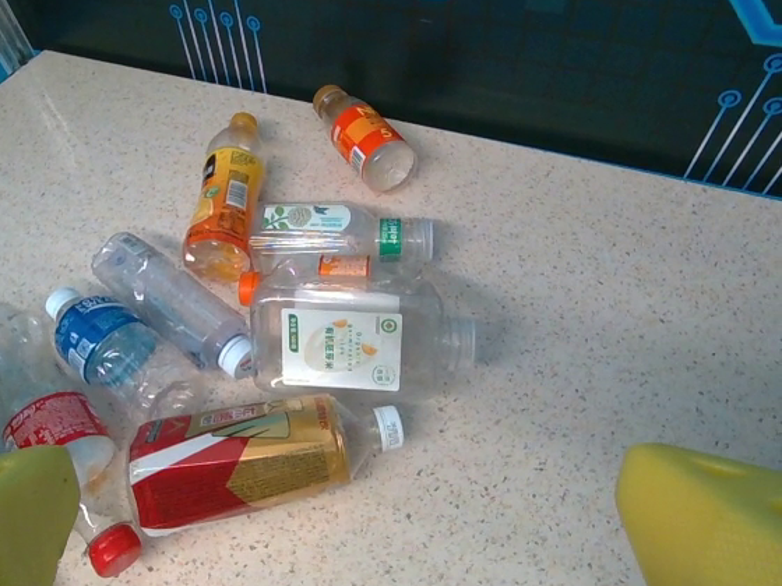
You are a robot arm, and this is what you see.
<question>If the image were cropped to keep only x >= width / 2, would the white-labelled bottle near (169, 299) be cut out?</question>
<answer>yes</answer>
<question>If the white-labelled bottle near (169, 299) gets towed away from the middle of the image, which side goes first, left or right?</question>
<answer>left</answer>
